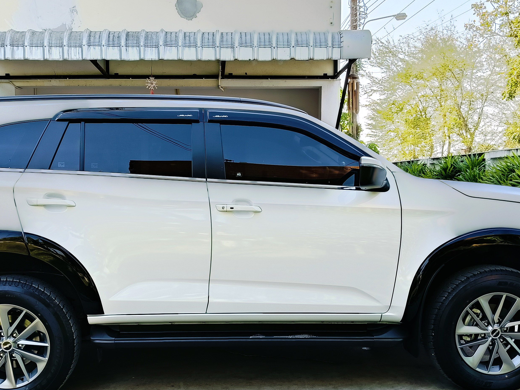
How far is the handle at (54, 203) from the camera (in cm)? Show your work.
Endpoints: (26, 201), (74, 202)
Actual size ≈ 26.7 cm
Apparent size = √((74 − 26)² + (202 − 201)²) = 48 px
Focal length ≈ 650 px
Depth = focal length × actual size / apparent size = 650 × 26.7 / 48 = 361.6 cm
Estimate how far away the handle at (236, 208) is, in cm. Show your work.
Endpoints: (216, 207), (261, 208)
Actual size ≈ 25.5 cm
Apparent size = √((261 − 216)² + (208 − 207)²) = 45 px
Depth = focal length × actual size / apparent size = 650 × 25.5 / 45 = 368.3 cm
